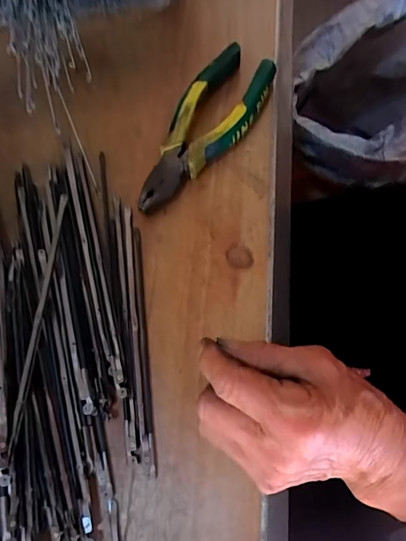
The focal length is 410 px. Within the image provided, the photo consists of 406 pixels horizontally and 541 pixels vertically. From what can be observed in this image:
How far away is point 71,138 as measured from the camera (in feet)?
1.09

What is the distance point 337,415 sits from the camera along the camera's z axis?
0.619 ft

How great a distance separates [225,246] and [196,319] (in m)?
0.06

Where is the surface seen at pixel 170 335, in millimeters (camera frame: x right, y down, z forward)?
(-21, 46, 276)

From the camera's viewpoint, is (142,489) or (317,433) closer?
(317,433)

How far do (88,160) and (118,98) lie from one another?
6.7cm

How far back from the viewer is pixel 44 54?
0.33m

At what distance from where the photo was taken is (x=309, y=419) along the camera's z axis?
7.21 inches

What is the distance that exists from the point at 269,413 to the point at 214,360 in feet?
0.14

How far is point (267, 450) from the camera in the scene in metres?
0.19

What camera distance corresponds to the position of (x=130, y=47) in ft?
1.28

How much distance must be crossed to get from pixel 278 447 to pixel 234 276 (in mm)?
133

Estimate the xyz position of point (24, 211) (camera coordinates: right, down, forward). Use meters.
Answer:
(-0.125, -0.039, 0.313)

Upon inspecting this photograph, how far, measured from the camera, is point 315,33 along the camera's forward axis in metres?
0.59

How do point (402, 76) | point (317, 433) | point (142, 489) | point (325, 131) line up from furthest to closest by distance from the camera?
point (402, 76) → point (325, 131) → point (142, 489) → point (317, 433)

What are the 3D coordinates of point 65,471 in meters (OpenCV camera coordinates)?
(-0.080, 0.119, 0.235)

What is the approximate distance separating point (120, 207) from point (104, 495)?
0.653 ft

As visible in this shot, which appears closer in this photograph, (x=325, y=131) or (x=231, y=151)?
(x=231, y=151)

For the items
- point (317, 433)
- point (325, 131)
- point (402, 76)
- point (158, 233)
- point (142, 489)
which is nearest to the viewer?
point (317, 433)

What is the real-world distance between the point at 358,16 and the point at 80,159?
0.48 m

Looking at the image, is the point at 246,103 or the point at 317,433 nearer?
the point at 317,433

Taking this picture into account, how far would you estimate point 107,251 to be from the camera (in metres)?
0.30

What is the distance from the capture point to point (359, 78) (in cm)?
80.9
